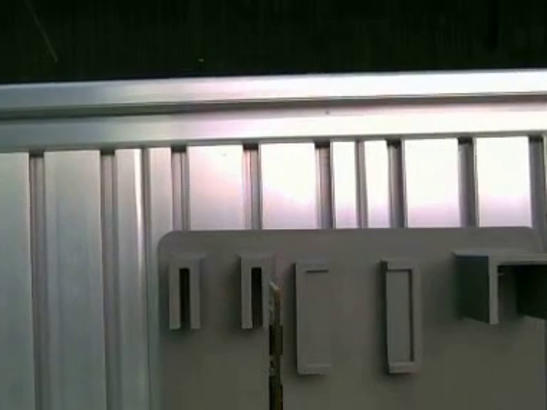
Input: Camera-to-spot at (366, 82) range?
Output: Approx. 12.6 inches.
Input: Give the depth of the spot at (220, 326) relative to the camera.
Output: Approx. 11.8 inches.
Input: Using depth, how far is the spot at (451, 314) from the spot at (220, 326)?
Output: Approx. 4.9 inches.
